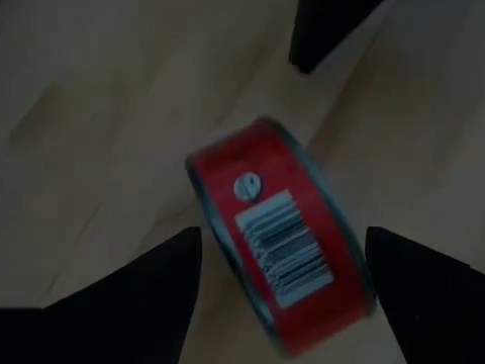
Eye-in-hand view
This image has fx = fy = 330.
The straight-line distance between the gripper tips and the can is 1 centimetre.
